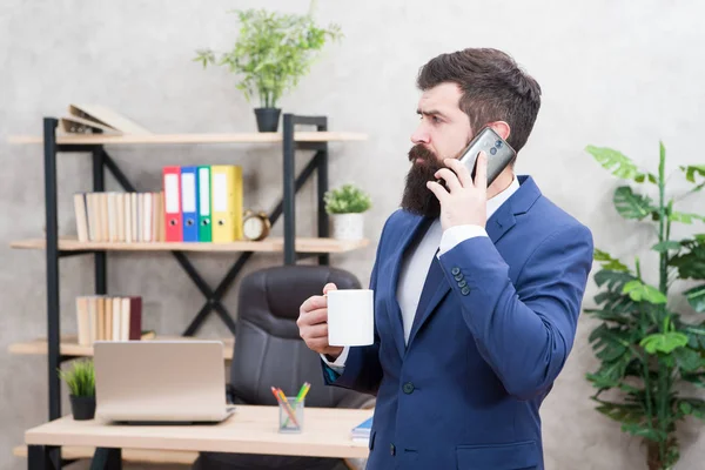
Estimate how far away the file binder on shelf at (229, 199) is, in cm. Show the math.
Edge pixels: (226, 164), (228, 242)
Actual span ≈ 31.8 cm
Span in pixels = √((228 - 226)² + (242 - 164)²) = 78 px
Focal length ≈ 930 px
Distance from the camera = focal length × actual span / span in pixels = 930 × 31.8 / 78 = 379.2 cm
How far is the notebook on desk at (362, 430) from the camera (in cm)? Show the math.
Edge pixels: (367, 418), (367, 440)
Actual span ≈ 6.0 cm
Span in pixels = 440 - 418 = 22 px
Distance from the camera = focal length × actual span / span in pixels = 930 × 6.0 / 22 = 253.6 cm
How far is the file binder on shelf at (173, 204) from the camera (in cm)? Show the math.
Edge pixels: (171, 166), (173, 242)
Actual span ≈ 31.5 cm
Span in pixels = √((173 - 171)² + (242 - 166)²) = 76 px
Distance from the camera = focal length × actual span / span in pixels = 930 × 31.5 / 76 = 385.5 cm
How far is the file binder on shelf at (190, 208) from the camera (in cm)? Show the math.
Edge pixels: (188, 166), (190, 242)
Actual span ≈ 31.4 cm
Span in pixels = √((190 - 188)² + (242 - 166)²) = 76 px
Distance from the camera = focal length × actual span / span in pixels = 930 × 31.4 / 76 = 384.2 cm
